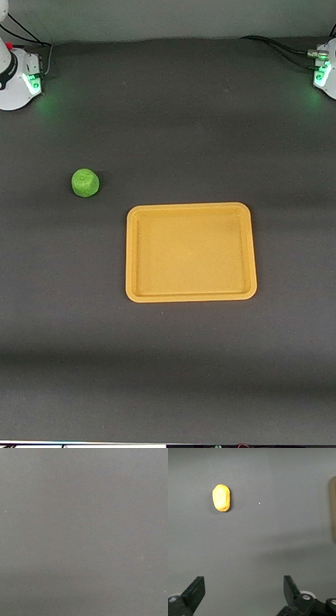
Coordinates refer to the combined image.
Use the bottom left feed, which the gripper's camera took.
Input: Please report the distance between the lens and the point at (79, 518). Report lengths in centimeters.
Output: The depth is 59.0 cm.
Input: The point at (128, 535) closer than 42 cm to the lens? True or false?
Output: False
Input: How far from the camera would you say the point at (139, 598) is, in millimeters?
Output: Roughly 609 mm from the viewpoint.
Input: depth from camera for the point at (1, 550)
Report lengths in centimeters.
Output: Somewhere near 60.9 cm.
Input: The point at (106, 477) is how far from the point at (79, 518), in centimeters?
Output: My estimate is 9.7 cm.
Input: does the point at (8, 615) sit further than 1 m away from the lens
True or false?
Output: False
